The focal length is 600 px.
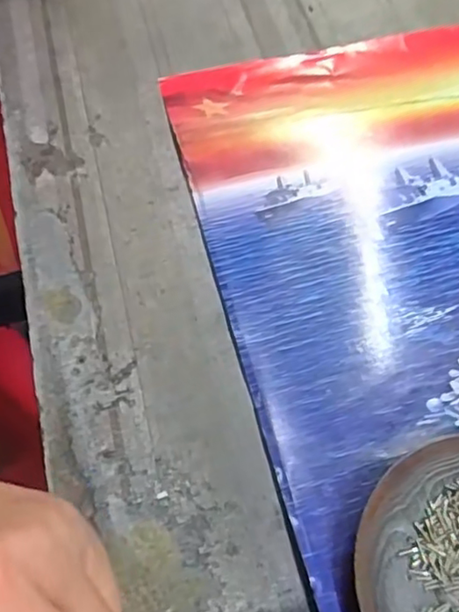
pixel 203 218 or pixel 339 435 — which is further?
pixel 203 218

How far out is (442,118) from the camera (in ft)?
1.26

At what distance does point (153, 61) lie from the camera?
41.6 centimetres

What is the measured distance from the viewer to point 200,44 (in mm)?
429

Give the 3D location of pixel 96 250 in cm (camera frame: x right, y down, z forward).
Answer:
(-7.3, -3.0, 33.8)

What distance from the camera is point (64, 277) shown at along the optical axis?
0.33 m

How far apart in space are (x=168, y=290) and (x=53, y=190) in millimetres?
100

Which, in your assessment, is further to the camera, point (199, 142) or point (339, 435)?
point (199, 142)

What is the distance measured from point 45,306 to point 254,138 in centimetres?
16.3

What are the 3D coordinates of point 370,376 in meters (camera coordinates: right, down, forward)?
(0.070, 0.035, 0.293)

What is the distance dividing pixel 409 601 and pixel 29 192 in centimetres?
29.5

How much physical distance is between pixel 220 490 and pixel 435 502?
0.312 ft

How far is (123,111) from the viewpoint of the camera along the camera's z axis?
0.39m

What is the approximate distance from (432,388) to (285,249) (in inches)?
4.29

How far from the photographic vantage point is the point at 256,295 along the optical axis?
319 mm

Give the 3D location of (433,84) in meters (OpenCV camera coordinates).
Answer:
(0.136, -0.146, 0.398)

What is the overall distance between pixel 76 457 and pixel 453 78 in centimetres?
33.6

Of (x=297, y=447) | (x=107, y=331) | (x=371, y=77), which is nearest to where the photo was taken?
(x=297, y=447)

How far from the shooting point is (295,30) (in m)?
0.45

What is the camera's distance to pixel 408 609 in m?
0.23

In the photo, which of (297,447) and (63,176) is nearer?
(297,447)

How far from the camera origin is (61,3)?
0.46 meters

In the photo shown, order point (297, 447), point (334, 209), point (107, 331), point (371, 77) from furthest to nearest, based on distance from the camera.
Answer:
point (371, 77) > point (334, 209) > point (107, 331) > point (297, 447)
